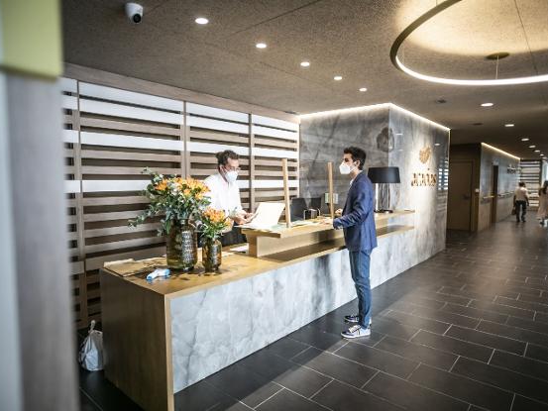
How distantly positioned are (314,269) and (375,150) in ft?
9.83

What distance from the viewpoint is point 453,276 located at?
583 cm

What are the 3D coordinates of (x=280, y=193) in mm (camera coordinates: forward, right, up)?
(6761, 138, 227)

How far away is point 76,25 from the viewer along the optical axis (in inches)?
115

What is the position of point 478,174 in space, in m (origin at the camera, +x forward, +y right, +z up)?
(11.16, 6.58, 0.99)

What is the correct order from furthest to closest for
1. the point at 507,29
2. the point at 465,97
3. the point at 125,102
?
1. the point at 465,97
2. the point at 125,102
3. the point at 507,29

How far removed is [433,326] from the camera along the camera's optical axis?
384 cm

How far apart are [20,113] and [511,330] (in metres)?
4.58

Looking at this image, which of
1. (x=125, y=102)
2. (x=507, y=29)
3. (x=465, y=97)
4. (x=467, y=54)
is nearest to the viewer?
(x=507, y=29)

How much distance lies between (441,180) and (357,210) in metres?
5.59

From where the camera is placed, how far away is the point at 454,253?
7792 millimetres

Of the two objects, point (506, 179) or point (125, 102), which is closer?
point (125, 102)

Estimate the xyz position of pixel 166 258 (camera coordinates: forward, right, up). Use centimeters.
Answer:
(286, -86, -43)

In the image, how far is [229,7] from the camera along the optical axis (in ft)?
8.52

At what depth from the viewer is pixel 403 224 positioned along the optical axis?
634 cm

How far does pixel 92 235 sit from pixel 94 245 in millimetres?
134

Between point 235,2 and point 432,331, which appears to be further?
point 432,331

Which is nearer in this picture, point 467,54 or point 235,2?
point 235,2

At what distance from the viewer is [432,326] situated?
383 cm

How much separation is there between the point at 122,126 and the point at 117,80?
528 millimetres

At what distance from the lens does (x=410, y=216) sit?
6.56m

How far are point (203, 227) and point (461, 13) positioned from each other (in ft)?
8.86

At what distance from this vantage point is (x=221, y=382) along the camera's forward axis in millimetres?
2836
